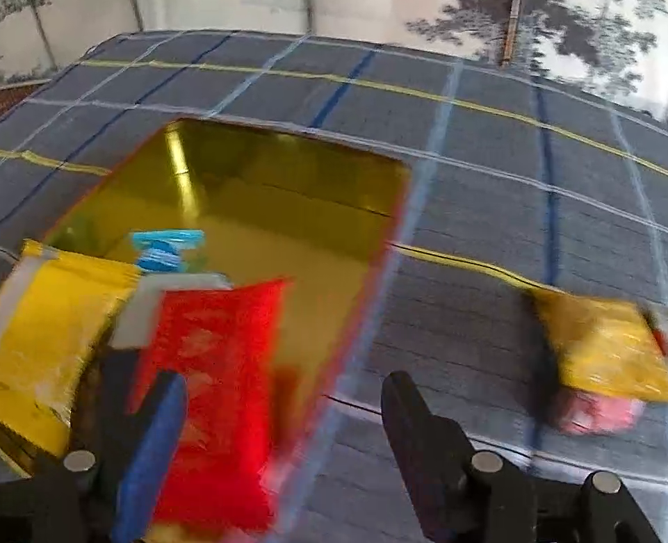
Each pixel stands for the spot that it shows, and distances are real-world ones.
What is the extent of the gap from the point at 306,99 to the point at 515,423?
1.109 ft

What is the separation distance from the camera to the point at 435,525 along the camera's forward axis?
68mm

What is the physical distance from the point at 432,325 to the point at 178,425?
163 mm

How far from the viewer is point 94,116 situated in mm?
392

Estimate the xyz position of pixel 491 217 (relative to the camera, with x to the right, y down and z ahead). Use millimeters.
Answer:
(112, -37, 288)

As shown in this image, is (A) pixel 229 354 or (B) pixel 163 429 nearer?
(B) pixel 163 429

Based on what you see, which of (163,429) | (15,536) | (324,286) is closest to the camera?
(15,536)

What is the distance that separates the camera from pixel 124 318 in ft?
0.610

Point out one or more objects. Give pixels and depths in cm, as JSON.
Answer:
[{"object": "red snack packet", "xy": [219, 382], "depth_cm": 14.6}, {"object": "yellow packet", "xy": [53, 332], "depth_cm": 16.7}, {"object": "yellow-orange packet", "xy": [609, 347], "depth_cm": 17.3}, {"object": "gold tin", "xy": [291, 173], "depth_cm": 28.3}, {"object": "small blue wrapper", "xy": [166, 247], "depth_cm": 22.8}, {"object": "plaid-clothed tabletop", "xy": [497, 213], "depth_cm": 29.1}]

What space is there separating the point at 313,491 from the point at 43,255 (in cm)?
17.7

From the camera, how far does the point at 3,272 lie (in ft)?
0.814

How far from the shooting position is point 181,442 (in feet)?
0.431

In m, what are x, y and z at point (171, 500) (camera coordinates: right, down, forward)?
(-0.052, 0.077, 0.120)

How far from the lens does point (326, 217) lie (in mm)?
283

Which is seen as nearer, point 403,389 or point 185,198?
point 403,389

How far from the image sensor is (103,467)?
0.067 m

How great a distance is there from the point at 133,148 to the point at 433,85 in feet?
1.025

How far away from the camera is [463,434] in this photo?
0.085 meters
